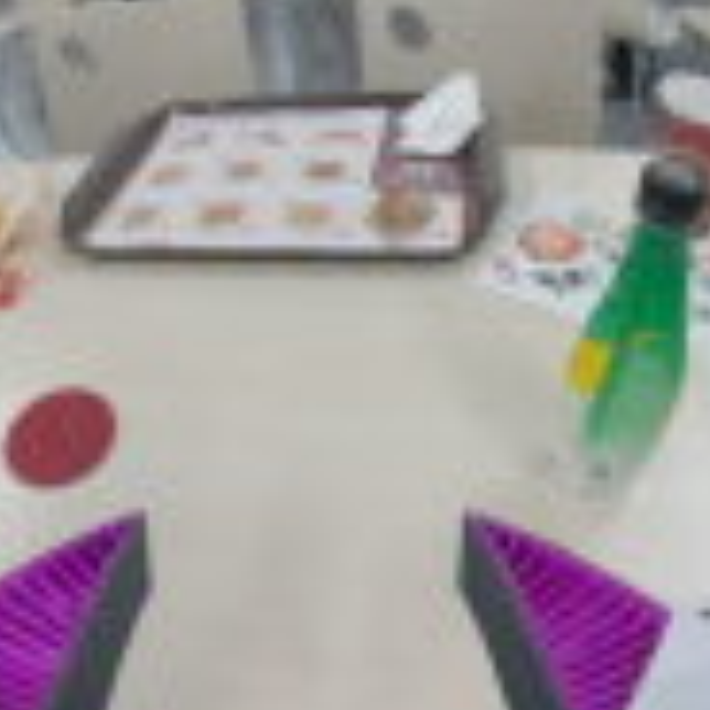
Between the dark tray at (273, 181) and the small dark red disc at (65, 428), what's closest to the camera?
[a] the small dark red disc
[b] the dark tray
[a] the small dark red disc
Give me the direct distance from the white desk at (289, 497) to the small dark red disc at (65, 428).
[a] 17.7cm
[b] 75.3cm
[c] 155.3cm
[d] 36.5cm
[a] 17.7cm
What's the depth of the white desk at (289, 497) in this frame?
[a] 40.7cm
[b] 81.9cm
[a] 40.7cm
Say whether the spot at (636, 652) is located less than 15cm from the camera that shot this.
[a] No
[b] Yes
[b] Yes
